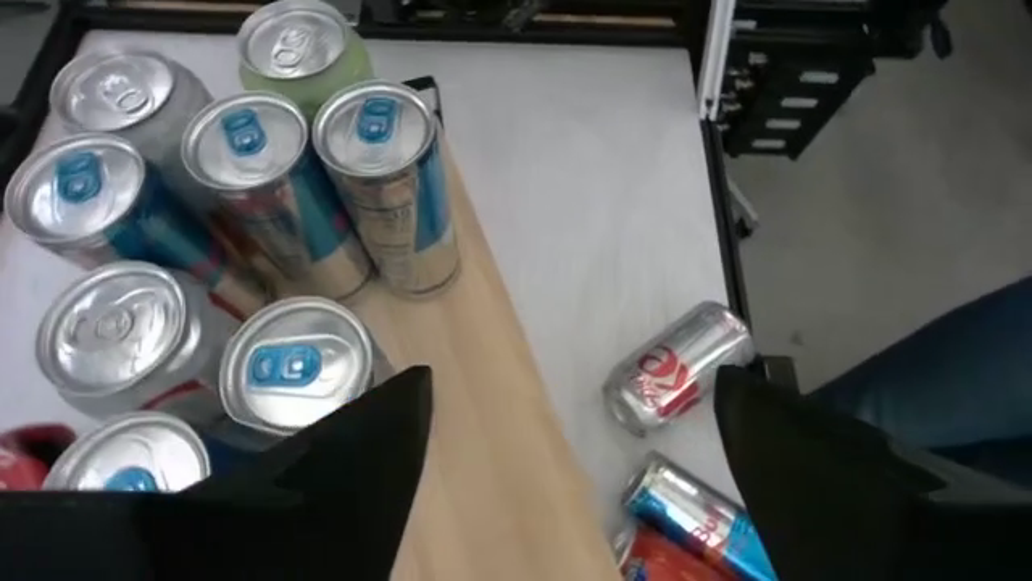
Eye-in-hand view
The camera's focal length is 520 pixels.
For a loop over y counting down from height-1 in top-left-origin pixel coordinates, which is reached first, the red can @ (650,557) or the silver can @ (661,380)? the red can
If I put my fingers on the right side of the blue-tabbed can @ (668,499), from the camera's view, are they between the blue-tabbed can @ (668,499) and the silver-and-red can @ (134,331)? no
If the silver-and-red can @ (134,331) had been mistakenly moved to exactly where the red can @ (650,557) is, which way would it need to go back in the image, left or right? left
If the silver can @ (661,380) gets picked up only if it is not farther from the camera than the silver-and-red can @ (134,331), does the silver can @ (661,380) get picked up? no
